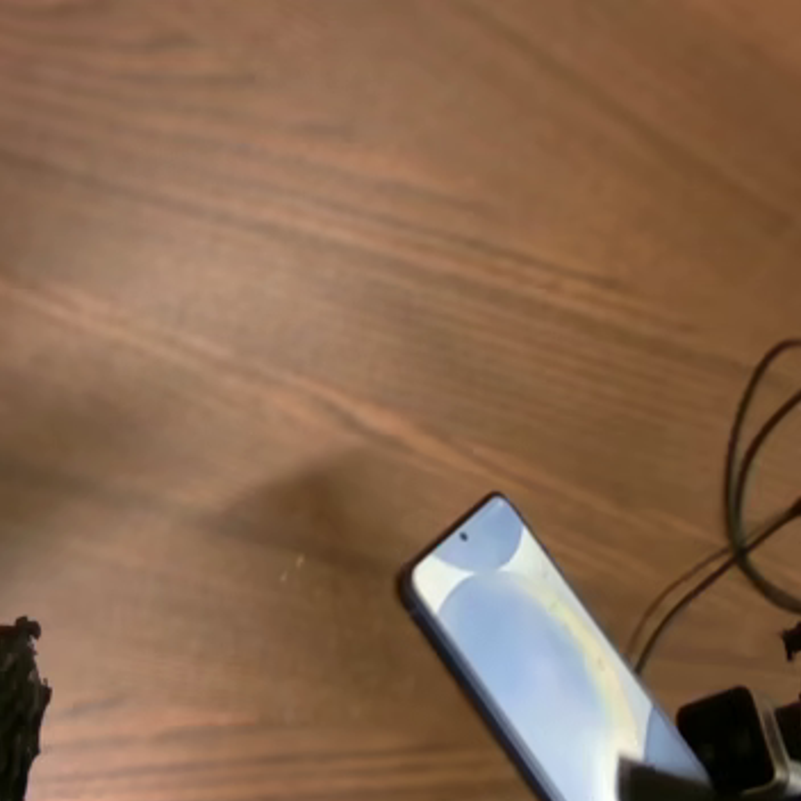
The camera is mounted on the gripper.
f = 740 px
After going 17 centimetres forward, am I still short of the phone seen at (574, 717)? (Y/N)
N.

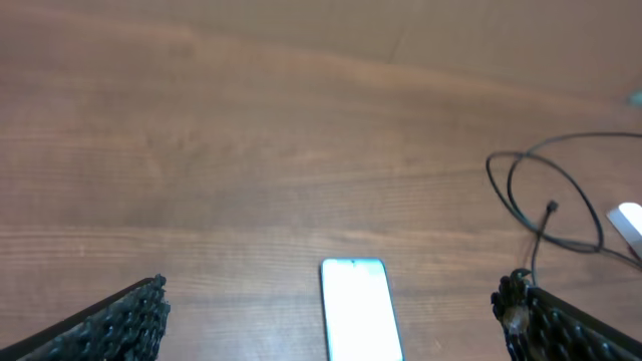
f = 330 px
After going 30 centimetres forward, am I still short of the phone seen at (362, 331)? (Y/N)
N.

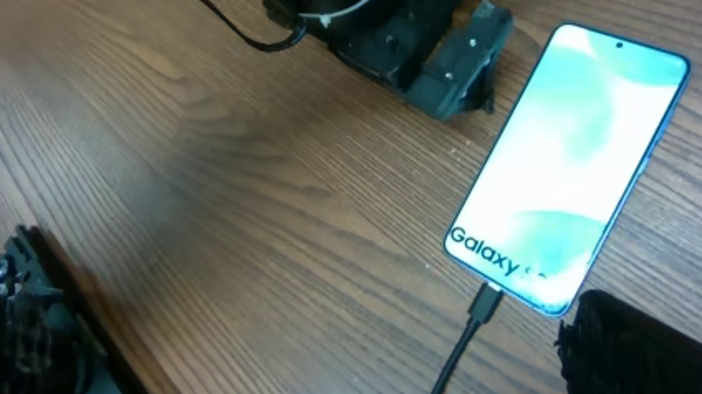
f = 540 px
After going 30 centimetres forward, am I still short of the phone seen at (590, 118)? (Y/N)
N.

